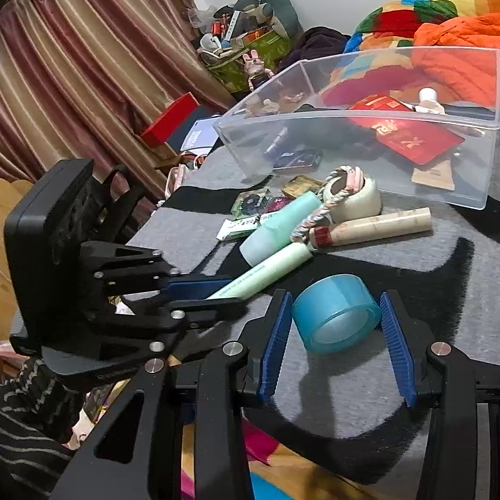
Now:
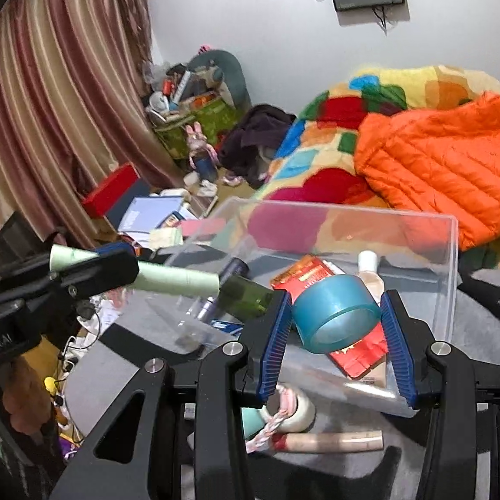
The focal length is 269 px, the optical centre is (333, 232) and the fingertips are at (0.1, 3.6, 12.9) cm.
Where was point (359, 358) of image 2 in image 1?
[423, 153]
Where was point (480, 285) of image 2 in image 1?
out of view
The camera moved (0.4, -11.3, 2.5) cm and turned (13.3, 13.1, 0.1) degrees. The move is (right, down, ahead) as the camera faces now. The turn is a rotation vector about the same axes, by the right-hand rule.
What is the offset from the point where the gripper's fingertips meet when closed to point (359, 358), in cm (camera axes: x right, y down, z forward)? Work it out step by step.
In image 1: (423, 153)
Lens distortion: too large to triangulate
Depth: about 19.0 cm
Right of the camera: about 2.0 cm
Down from the camera: about 9.7 cm
Offset = (right, down, depth) - fingertips = (2.0, 9.7, 19.0) - (0.1, 3.6, 12.9) = (1.9, 6.1, 6.1) cm
Between the fingers? no
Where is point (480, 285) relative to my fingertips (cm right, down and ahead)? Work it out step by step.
In image 1: out of view, so can't triangulate
Depth: about 22.4 cm
Right of the camera: about 13.9 cm
Down from the camera: about 5.1 cm
Offset = (right, down, depth) - fingertips = (13.9, 5.1, 22.4) - (0.1, 3.6, 12.9) = (13.8, 1.5, 9.5) cm
Between the fingers? no
